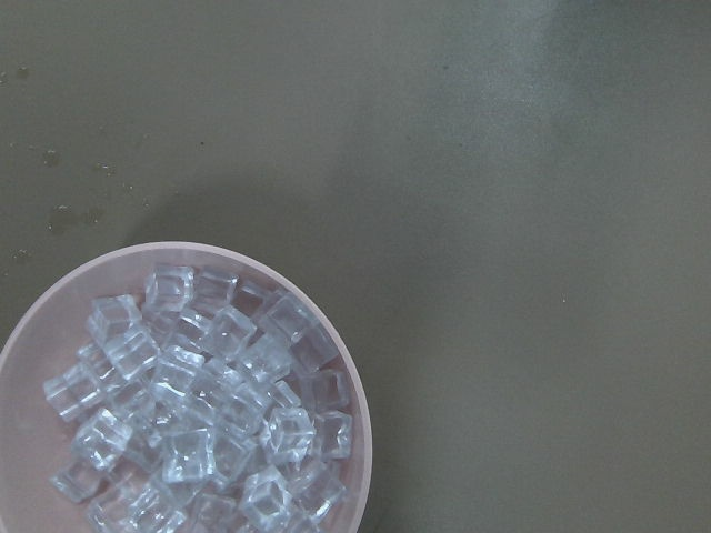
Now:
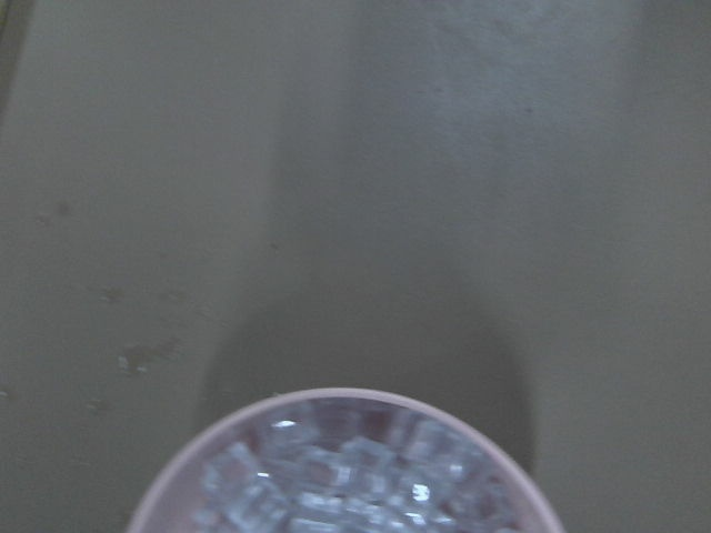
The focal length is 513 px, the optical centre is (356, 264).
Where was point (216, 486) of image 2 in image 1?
[99, 325]
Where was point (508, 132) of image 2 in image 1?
[425, 83]
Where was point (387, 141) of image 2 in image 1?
[320, 70]
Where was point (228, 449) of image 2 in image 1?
[119, 298]
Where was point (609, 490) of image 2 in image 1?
[445, 406]
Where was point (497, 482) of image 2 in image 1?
[334, 361]
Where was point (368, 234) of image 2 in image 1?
[287, 149]
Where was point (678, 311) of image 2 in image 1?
[535, 265]
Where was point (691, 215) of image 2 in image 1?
[564, 185]
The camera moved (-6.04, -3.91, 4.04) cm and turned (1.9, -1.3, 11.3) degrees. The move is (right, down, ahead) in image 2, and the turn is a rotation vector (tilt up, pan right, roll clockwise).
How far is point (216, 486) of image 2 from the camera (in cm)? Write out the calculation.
Match in image 1: (99, 325)
Lens distortion: small
With the camera's turn undone = (99, 325) rotated by (-1.9, 1.3, -11.3) degrees = (130, 389)
Parallax in y = 389 - 486 = -97 px
Pixels from centre = 389 - 264 = 125 px
Depth = (focal length * move down - pixels from centre * move ahead) / parallax = (513 * (-3.91) - 125 * 4.04) / (-97) = (-2005.83 - 505) / (-97) = -2510.83 / (-97) = 25.9 cm
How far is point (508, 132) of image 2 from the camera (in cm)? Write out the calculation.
Match in image 1: (425, 83)
Lens distortion: small
With the camera's turn undone = (425, 83) rotated by (-1.9, 1.3, -11.3) degrees = (401, 90)
Parallax in x = 401 - 508 = -107 px
Pixels from centre = 401 - 356 = 45 px
Depth = (focal length * move right - pixels from centre * move ahead) / parallax = (513 * (-6.04) - 45 * 4.04) / (-107) = (-3098.52 - 181.8) / (-107) = -3280.32 / (-107) = 30.7 cm
